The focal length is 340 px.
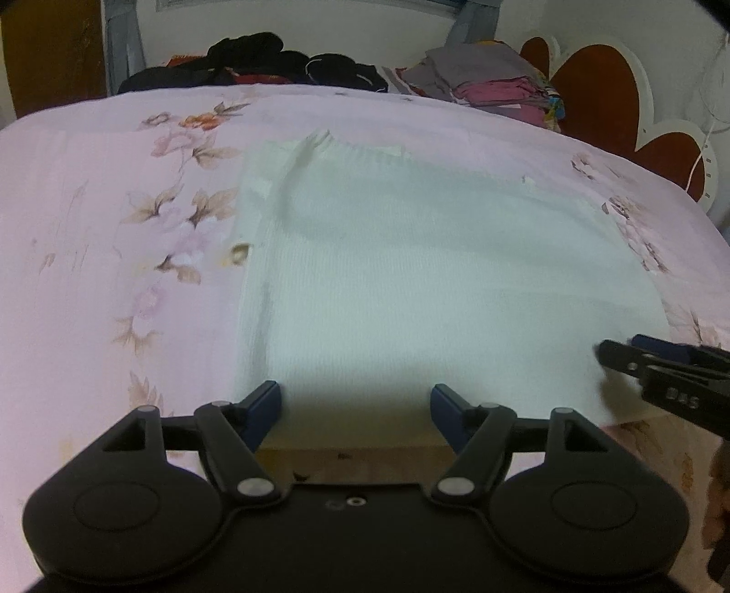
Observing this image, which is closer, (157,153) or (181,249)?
(181,249)

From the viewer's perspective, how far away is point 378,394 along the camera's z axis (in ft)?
0.562

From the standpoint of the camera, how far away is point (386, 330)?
0.639ft

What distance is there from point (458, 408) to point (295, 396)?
0.082m

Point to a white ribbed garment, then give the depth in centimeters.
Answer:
(411, 273), 22.4 centimeters

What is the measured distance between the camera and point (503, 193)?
313 millimetres

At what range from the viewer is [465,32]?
1.302 metres

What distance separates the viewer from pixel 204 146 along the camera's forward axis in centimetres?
28.4

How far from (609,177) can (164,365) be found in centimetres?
68.4

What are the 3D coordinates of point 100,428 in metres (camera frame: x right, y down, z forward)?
(-0.135, 0.062, 0.132)

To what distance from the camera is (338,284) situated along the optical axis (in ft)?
0.683

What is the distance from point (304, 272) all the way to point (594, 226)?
13.34 inches

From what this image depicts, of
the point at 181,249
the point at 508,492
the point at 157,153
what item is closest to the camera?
the point at 508,492

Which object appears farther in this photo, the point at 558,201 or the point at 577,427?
the point at 558,201

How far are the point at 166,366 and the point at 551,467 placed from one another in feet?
0.580

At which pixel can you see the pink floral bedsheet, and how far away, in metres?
(113, 205), 0.225 metres

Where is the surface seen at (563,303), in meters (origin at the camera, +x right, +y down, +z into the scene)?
(0.164, -0.005, 0.235)

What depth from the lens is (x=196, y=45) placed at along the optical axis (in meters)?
1.218

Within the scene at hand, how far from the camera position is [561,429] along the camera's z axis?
79 mm
